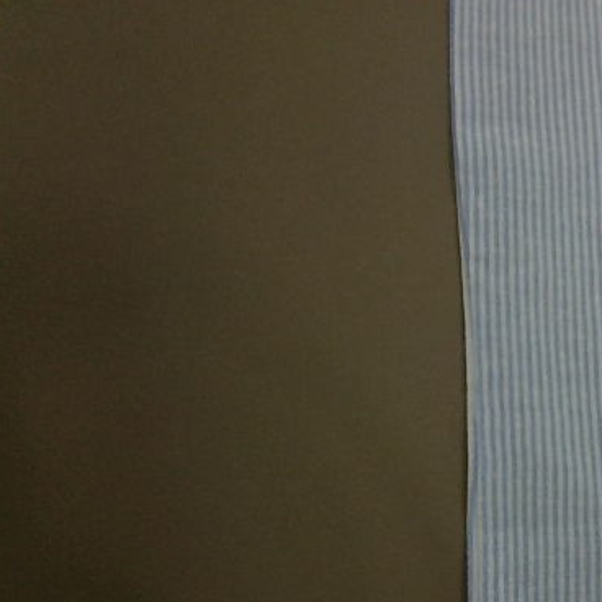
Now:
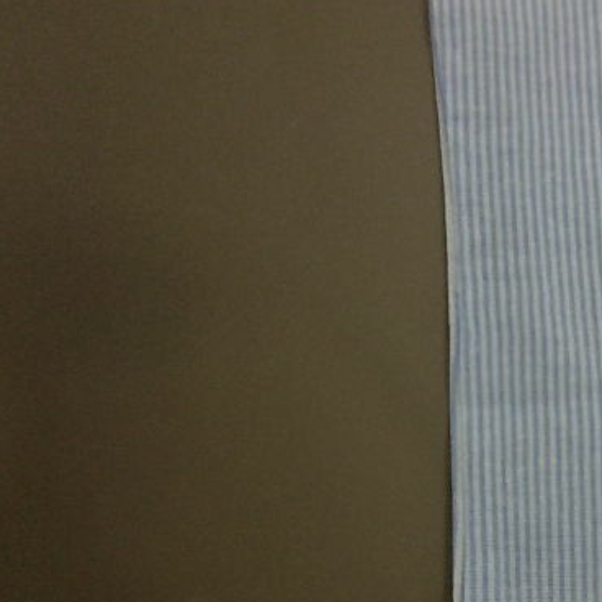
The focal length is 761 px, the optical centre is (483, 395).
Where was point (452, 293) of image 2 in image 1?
[471, 421]
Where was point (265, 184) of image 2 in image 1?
[301, 315]
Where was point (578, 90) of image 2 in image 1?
[589, 234]
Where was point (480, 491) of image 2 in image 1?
out of view
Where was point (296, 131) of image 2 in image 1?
[331, 267]
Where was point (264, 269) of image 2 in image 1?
[297, 395]
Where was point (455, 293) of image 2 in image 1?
[474, 421]
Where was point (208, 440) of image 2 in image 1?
[241, 559]
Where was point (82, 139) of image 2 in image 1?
[131, 270]
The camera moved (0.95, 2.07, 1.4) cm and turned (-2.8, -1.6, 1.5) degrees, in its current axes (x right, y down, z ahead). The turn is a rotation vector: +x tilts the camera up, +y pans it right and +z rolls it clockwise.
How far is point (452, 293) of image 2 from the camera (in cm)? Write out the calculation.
Same point in image 1: (471, 421)
Lens distortion: small
Corrected for the turn = (471, 421) rotated by (2.8, 1.6, -1.5) degrees = (492, 384)
Shift in y = 384 − 293 = 91 px
Pixels from centre = 384 − 395 = -11 px
Depth = (focal length × move down − pixels from centre × move ahead) / shift = (761 × 2.07 − (-11) × 1.4) / 91 = (1575.27 − (-15.4)) / 91 = 1590.67 / 91 = 17.5 cm
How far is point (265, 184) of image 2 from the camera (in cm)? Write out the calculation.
Same point in image 1: (301, 315)
Lens distortion: small
Corrected for the turn = (301, 315) rotated by (2.8, 1.6, -1.5) degrees = (320, 282)
Shift in y = 282 − 184 = 98 px
Pixels from centre = 282 − 395 = -113 px
Depth = (focal length × move down − pixels from centre × move ahead) / shift = (761 × 2.07 − (-113) × 1.4) / 98 = (1575.27 − (-158.2)) / 98 = 1733.47 / 98 = 17.7 cm
